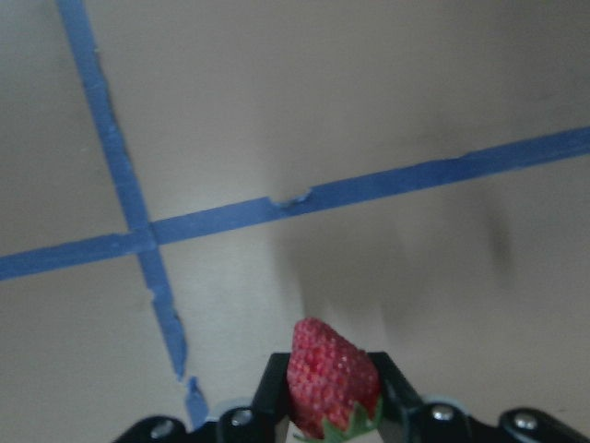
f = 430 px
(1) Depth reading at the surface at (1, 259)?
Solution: 0.177 m
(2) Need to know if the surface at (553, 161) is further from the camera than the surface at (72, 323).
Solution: nope
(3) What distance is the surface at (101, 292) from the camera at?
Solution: 0.177 m
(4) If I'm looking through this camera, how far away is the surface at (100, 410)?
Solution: 0.189 m
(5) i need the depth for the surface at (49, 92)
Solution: 0.161 m
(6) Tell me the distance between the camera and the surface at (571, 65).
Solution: 0.147 m
